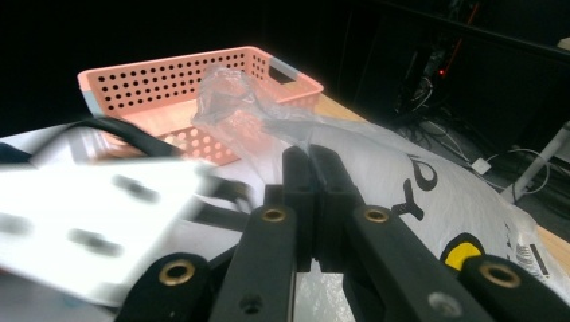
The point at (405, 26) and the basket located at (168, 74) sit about 117.4 centimeters from each other.
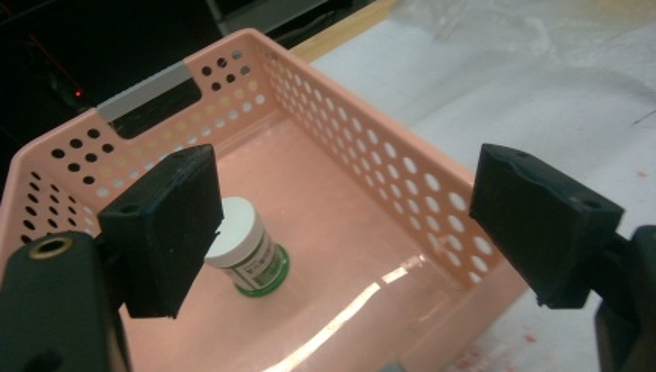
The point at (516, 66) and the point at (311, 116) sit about 18.5 centimeters from each other.
